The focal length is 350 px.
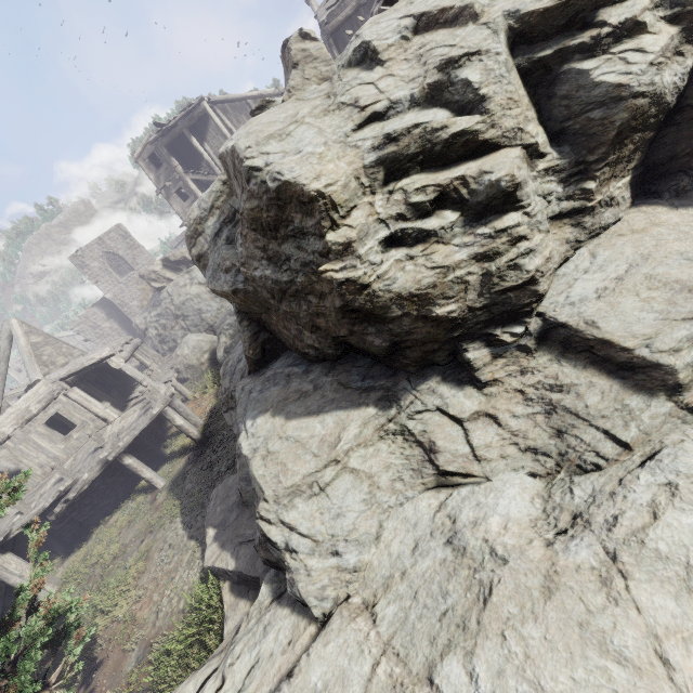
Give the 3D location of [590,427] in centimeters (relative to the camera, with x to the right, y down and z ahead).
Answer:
(269, 89, 381)

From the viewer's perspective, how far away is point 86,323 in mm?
36625

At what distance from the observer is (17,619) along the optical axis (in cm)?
642

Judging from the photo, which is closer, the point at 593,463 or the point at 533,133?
the point at 593,463

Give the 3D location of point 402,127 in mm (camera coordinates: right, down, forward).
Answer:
(616, -2424, 3830)

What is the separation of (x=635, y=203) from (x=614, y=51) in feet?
6.29

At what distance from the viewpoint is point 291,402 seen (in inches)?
224

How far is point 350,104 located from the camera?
4.28 metres

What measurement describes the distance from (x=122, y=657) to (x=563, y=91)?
13262 millimetres

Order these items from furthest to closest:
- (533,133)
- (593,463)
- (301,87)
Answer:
(301,87), (533,133), (593,463)

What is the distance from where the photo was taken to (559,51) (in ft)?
12.5

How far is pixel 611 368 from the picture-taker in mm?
3934

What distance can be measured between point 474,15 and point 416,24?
753 millimetres

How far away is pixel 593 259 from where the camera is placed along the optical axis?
14.4 feet

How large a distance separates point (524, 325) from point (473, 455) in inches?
69.4

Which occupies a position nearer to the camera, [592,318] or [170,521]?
[592,318]

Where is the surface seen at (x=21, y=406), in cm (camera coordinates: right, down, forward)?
(-1261, 233, 1343)

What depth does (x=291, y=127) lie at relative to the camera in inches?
167

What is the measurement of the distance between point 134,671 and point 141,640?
82 centimetres

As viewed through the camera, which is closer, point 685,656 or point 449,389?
point 685,656

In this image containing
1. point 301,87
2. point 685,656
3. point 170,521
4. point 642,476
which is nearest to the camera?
point 685,656

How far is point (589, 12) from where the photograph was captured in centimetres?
366

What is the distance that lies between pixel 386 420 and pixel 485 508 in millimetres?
1713
